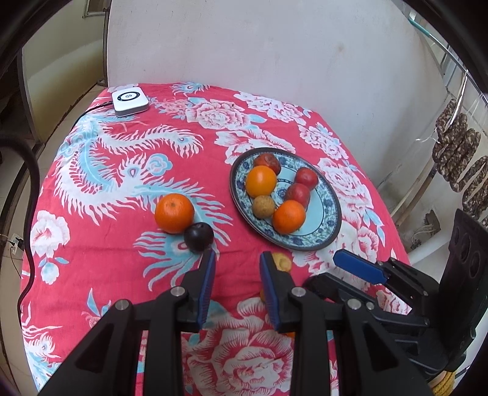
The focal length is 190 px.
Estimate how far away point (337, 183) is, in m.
0.276
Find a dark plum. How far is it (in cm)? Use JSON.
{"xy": [198, 236], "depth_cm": 14.4}
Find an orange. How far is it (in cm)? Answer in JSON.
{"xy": [174, 213], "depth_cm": 14.3}
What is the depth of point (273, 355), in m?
0.120
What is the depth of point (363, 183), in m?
0.308
